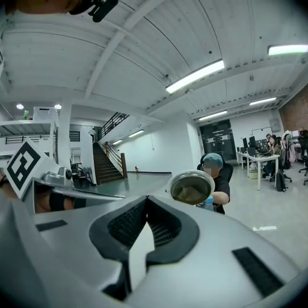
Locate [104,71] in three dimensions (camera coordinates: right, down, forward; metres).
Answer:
(-0.934, -1.599, 1.244)

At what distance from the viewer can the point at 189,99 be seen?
107.23 inches

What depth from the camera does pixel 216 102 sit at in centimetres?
288.3

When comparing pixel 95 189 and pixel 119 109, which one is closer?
pixel 119 109

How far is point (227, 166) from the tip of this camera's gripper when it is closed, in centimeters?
106.4

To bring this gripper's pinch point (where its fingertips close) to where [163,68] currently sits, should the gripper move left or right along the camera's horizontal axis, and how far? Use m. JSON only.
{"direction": "right", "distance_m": 0.224}

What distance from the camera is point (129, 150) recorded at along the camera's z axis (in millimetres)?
5804

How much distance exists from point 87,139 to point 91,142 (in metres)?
0.46

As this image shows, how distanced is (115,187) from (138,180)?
99.5cm

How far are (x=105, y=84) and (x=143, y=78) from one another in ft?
2.85

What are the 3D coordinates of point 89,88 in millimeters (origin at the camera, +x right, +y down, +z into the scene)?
(-1284, -1325, 1320)

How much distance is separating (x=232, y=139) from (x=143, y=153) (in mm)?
4913

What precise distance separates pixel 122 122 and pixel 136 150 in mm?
1855

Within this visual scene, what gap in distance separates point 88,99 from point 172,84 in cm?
192.9

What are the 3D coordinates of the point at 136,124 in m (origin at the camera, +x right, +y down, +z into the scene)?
(-0.851, -1.412, 4.203)

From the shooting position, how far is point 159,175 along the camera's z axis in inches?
164.52

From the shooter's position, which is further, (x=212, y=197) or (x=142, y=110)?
(x=142, y=110)

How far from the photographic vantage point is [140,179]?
12.685ft

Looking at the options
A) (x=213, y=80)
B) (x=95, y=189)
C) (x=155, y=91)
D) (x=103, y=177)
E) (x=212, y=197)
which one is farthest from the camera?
(x=103, y=177)

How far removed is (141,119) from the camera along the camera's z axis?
359.4 centimetres

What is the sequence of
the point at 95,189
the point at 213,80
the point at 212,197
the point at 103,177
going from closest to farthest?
1. the point at 212,197
2. the point at 213,80
3. the point at 95,189
4. the point at 103,177

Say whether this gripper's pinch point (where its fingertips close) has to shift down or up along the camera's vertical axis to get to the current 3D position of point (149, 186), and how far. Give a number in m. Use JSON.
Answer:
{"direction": "down", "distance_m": 1.036}

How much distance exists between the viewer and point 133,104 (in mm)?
2655

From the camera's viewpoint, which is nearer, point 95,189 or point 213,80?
point 213,80

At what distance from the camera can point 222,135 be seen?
13.769 feet

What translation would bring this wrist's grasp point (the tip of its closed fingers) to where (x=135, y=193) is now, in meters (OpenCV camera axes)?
(-0.538, 1.115, 2.416)

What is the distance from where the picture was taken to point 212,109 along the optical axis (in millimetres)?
3323
